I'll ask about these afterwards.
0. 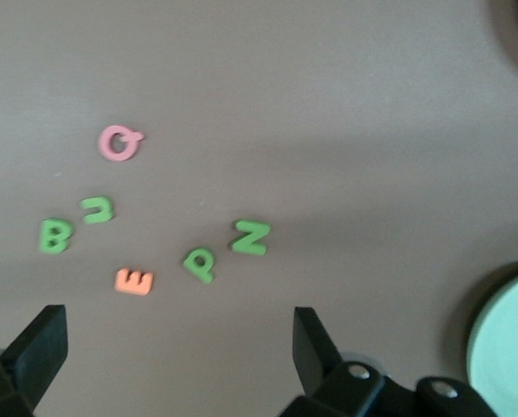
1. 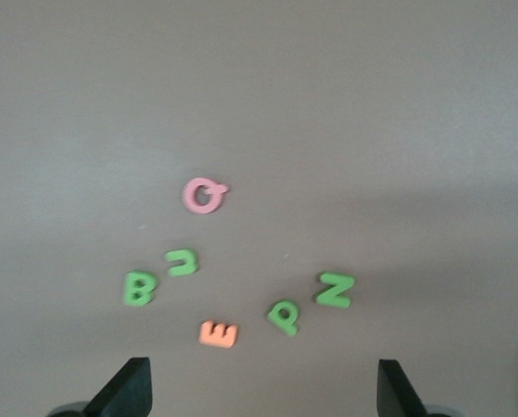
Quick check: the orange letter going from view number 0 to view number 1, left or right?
right

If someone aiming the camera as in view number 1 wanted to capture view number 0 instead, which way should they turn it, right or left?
right

